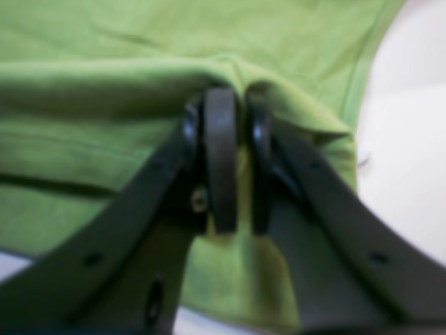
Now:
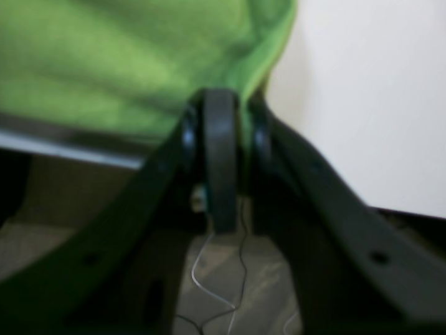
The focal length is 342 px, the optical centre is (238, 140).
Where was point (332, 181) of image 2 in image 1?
on the gripper
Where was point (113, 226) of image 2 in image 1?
on the gripper
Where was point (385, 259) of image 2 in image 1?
on the gripper
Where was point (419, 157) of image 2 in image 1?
out of view
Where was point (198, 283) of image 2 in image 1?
out of view
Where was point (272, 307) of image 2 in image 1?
out of view
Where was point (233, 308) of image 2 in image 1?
out of view
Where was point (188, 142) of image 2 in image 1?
on the gripper
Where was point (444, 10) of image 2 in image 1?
out of view
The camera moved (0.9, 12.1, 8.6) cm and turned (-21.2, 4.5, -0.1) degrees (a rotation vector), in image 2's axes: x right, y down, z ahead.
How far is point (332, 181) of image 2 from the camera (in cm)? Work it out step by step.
Same point in image 1: it moves with the camera, so can't triangulate
Depth ≈ 7.8 cm
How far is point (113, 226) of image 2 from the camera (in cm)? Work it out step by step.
Same point in image 1: it moves with the camera, so can't triangulate
Depth ≈ 6.7 cm
